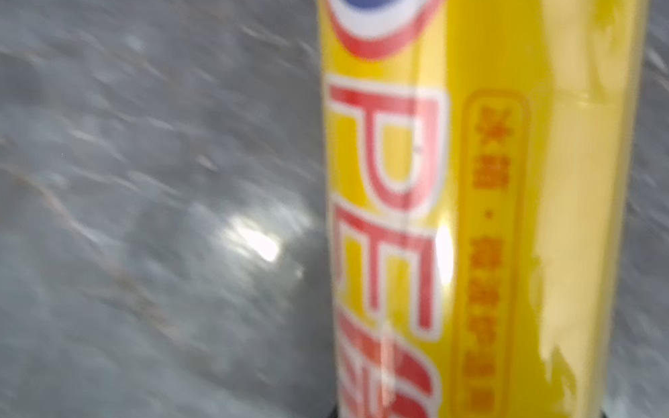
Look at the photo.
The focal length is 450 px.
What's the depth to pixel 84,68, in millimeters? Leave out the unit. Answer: 88
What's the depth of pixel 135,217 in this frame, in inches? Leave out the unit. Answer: 3.8
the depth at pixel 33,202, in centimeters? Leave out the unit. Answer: 9.8
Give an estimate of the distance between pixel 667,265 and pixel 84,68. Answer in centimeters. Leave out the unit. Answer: 11.5
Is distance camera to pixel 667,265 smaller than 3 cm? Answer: no
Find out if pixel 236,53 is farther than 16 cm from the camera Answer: no
